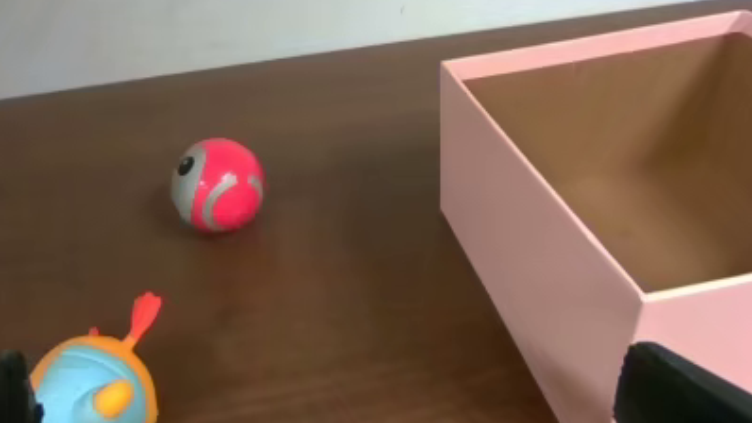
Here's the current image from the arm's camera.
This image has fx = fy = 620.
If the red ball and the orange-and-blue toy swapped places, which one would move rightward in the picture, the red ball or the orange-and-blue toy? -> The orange-and-blue toy
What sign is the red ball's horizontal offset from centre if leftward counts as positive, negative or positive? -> Positive
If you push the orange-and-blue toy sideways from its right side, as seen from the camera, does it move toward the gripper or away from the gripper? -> Away from the gripper
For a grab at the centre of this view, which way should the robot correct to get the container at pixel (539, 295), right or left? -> Right
